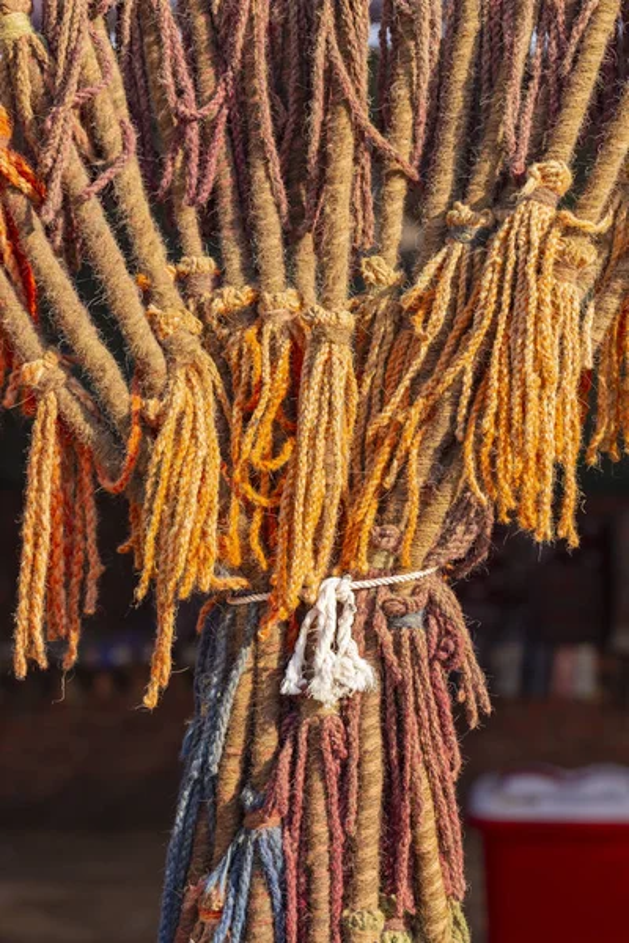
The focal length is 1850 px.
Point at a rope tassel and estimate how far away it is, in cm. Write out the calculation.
Pixel: (530, 360)
Edges: (521, 524), (546, 162)
Span in pixels = sqrt((546 - 521)**2 + (524 - 162)**2) = 363 px
Actual span ~ 16.5 cm
Depth = focal length * actual span / span in pixels = 1850 * 16.5 / 363 = 84.1 cm
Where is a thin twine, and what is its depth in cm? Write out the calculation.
Pixel: (351, 585)
Edges: (225, 601), (436, 571)
Span in pixels = sqrt((436 - 225)**2 + (601 - 571)**2) = 213 px
Actual span ~ 10.1 cm
Depth = focal length * actual span / span in pixels = 1850 * 10.1 / 213 = 87.7 cm
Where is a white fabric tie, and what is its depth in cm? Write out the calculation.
Pixel: (332, 640)
Edges: (301, 693), (375, 577)
Span in pixels = sqrt((375 - 301)**2 + (693 - 577)**2) = 138 px
Actual span ~ 6.4 cm
Depth = focal length * actual span / span in pixels = 1850 * 6.4 / 138 = 85.8 cm
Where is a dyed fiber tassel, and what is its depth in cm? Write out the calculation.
Pixel: (183, 491)
Edges: (154, 704), (189, 315)
Span in pixels = sqrt((189 - 154)**2 + (704 - 315)**2) = 391 px
Actual span ~ 18.2 cm
Depth = focal length * actual span / span in pixels = 1850 * 18.2 / 391 = 86.1 cm
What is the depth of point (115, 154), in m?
0.88
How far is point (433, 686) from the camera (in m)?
0.89
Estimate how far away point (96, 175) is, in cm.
89.0
